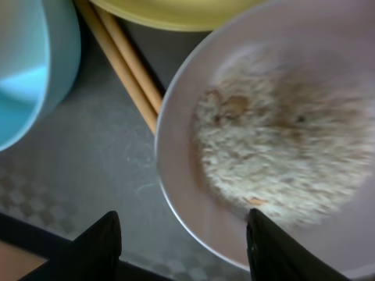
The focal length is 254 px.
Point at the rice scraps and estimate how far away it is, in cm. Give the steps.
Position in the image: (287, 144)
Opposite edges: (197, 102), (365, 177)
Size in the image = sqrt((365 - 197)**2 + (177 - 102)**2) = 184 px
Actual size ~ 10.6 cm
Distance from the camera = focal length * actual size / size in the image = 254 * 10.6 / 184 = 14.6 cm
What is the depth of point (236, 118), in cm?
14.6
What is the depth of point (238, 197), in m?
0.16
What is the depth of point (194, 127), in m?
0.15
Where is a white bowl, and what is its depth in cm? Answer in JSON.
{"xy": [180, 187], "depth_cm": 15.1}
